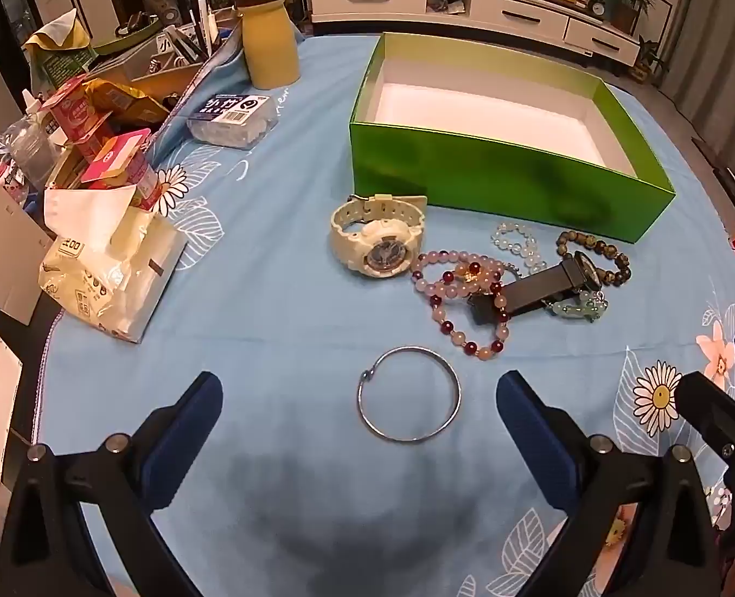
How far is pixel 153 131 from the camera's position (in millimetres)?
342

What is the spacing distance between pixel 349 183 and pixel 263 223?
0.079m

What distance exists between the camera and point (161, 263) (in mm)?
214

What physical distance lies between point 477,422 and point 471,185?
0.167 metres

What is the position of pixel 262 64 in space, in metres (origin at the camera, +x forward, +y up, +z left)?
(0.328, 0.293, 0.131)

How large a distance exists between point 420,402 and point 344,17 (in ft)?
6.207

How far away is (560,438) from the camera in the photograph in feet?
0.242

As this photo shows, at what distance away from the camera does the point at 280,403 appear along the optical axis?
0.193 meters

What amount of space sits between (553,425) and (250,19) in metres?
0.453

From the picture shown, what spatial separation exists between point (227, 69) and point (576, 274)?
41.8 centimetres

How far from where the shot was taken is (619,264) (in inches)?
9.11

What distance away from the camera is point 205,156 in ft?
0.964

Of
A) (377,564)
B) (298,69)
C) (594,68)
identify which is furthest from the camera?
(594,68)

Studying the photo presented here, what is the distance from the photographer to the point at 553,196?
22.3 centimetres

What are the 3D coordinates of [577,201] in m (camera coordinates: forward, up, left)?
(0.221, 0.074, -0.170)

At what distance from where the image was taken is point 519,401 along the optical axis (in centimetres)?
9.7

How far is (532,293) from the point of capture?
0.203 meters

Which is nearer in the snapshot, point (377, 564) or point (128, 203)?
point (377, 564)

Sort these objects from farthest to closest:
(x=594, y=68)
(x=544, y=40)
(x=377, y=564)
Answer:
(x=594, y=68) > (x=544, y=40) > (x=377, y=564)

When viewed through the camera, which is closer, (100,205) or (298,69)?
(100,205)

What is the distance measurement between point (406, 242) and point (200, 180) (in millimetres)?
213

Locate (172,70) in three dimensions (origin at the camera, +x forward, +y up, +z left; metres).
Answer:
(0.297, 0.289, 0.249)
